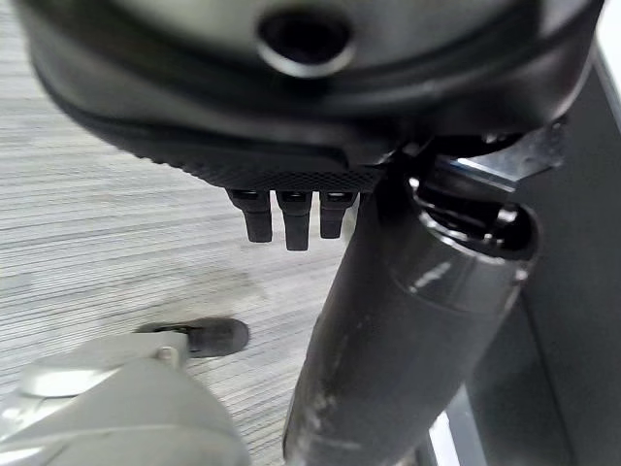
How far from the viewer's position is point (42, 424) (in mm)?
149

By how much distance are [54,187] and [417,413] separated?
25.70 inches

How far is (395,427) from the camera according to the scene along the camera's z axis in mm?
93

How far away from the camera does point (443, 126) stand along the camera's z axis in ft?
0.187

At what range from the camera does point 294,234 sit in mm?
165

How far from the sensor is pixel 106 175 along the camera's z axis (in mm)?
529

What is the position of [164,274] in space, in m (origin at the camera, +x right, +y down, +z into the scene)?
(-0.288, 0.054, 0.530)

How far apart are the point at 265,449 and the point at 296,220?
1.856 feet

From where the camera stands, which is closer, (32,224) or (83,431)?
(83,431)

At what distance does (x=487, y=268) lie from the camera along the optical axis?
0.210ft

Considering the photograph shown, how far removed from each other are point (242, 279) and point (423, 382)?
0.538 meters

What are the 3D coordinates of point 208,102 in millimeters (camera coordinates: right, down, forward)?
(-20, -25, 51)

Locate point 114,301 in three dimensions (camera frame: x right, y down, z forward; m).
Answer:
(-0.354, 0.096, 0.498)

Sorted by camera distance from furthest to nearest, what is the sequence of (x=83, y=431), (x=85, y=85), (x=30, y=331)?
(x=30, y=331) > (x=83, y=431) > (x=85, y=85)

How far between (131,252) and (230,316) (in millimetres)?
206

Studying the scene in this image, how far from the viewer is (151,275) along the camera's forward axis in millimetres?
523

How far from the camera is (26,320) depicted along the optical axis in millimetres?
455

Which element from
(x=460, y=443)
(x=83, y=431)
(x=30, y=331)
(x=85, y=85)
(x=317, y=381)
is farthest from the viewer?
(x=460, y=443)

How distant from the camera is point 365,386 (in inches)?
3.45

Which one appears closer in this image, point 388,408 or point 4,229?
point 388,408

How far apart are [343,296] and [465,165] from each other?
47 mm

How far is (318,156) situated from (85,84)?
0.042 m

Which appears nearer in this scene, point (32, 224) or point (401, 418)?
point (401, 418)
